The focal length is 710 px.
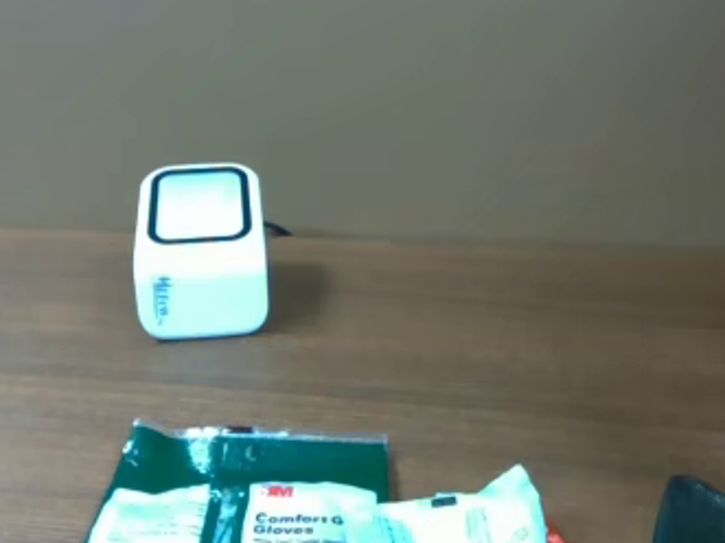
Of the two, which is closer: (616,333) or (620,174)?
(616,333)

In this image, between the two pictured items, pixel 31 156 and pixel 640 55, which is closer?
pixel 640 55

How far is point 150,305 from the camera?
47.0 centimetres

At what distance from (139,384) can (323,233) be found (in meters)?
0.256

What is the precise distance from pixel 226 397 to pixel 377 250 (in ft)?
0.753

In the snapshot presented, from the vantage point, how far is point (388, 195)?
2.058 feet

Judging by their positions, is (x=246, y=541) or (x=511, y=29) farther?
(x=511, y=29)

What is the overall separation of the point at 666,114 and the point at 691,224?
0.101 m

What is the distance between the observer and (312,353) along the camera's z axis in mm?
471

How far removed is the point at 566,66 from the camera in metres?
0.569

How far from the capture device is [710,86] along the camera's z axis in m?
0.571

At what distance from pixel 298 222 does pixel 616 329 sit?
0.935ft

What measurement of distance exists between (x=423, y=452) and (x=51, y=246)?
0.408 meters

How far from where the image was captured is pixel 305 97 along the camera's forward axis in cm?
59.1

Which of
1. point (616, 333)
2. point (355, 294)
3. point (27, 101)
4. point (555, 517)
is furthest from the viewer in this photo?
point (27, 101)

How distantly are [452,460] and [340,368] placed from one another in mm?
104

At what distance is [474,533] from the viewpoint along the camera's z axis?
27.5 centimetres

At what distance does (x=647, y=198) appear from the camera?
61.5 cm

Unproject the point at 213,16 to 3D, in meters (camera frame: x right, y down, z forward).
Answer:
(-0.122, -0.208, 0.564)

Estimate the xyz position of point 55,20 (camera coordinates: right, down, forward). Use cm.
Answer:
(-25.8, -21.1, 57.2)

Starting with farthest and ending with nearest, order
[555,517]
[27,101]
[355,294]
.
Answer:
[27,101], [355,294], [555,517]

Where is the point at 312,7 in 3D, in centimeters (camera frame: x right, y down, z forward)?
(-4.1, -21.0, 55.8)

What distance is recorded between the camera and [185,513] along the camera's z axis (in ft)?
1.079
